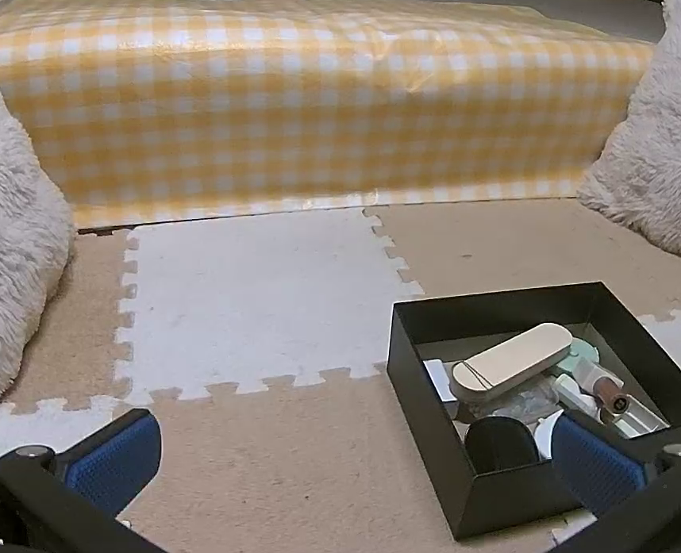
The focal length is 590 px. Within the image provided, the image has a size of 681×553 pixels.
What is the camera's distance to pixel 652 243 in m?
0.708

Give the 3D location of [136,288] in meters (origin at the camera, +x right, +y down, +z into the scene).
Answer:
(-0.208, 0.012, 0.581)

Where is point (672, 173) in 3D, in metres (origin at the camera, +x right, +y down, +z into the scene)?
(0.417, -0.130, 0.655)

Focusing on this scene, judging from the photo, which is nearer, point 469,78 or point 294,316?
point 294,316

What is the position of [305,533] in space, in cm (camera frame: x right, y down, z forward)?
(-2.4, 16.7, 35.9)

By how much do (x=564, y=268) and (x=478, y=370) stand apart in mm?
266

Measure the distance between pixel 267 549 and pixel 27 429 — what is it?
0.713 ft

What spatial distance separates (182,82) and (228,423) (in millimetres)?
358

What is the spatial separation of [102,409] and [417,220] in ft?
1.456

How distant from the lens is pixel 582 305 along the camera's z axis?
50.4 centimetres

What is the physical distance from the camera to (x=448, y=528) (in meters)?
0.365

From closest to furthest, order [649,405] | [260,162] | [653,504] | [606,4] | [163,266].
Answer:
[653,504]
[649,405]
[163,266]
[260,162]
[606,4]

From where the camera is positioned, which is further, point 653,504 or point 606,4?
point 606,4

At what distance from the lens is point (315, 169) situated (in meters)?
0.710

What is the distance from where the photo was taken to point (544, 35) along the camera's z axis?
28.26 inches

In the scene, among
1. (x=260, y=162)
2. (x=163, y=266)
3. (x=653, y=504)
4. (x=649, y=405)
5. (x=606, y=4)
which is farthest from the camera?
(x=606, y=4)

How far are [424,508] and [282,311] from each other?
0.813 feet

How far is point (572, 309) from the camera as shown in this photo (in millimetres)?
506

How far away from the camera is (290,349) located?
51.6 cm

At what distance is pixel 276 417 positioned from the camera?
44.7cm

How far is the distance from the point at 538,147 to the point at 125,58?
0.533 m

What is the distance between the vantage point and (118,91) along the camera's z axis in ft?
1.890
